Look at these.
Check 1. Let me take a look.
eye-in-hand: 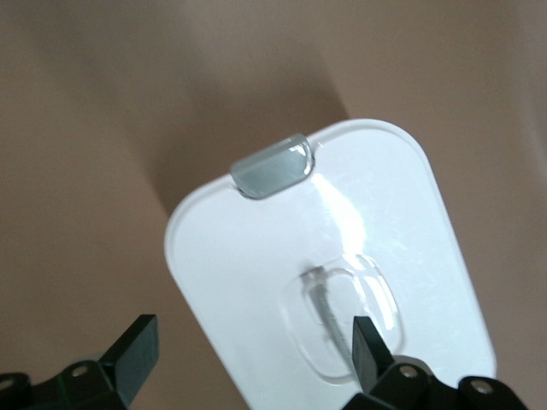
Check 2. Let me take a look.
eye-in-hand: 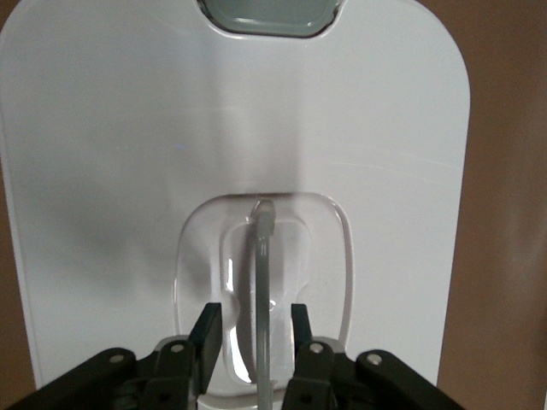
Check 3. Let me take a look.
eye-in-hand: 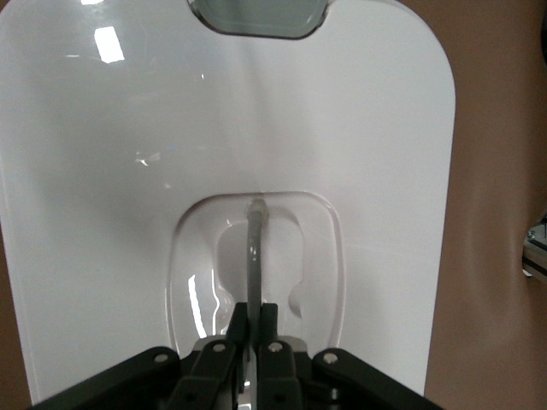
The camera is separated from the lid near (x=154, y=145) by 6.6 inches.
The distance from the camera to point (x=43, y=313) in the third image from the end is 17.3 inches.
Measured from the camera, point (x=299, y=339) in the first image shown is 12.0 inches away.
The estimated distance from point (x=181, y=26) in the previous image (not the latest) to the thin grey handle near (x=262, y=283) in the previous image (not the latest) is 4.9 inches.
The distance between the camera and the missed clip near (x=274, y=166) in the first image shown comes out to 10.1 inches.
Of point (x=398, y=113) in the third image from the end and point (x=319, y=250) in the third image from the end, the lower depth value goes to point (x=319, y=250) in the third image from the end.
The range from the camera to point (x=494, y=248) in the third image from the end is 17.9 inches.
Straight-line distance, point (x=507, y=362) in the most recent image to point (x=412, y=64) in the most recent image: 23.4 inches.
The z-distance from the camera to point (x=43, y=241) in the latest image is 6.4 inches.
